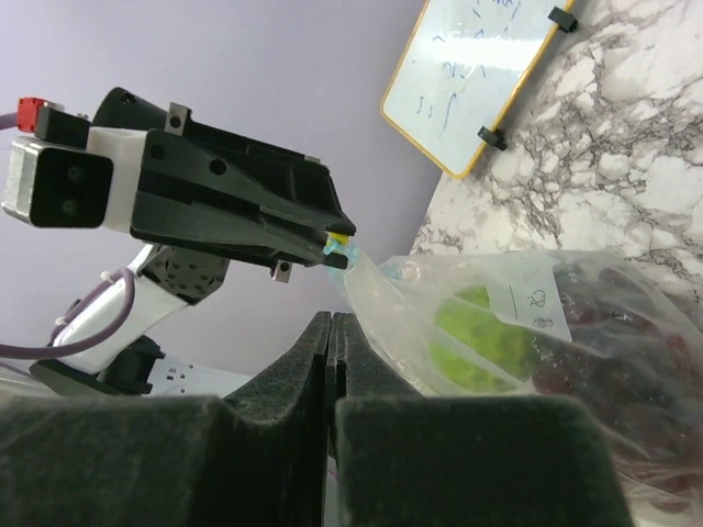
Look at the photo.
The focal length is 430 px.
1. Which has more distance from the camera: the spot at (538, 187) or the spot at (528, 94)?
the spot at (528, 94)
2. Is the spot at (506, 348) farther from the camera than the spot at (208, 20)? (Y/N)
N
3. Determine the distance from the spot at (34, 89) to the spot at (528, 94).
70.9 cm
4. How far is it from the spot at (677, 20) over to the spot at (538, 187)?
17.8 cm
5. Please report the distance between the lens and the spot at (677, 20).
35.5 cm
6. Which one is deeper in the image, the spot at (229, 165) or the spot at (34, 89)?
the spot at (34, 89)
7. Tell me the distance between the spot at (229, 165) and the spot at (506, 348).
18.8 cm
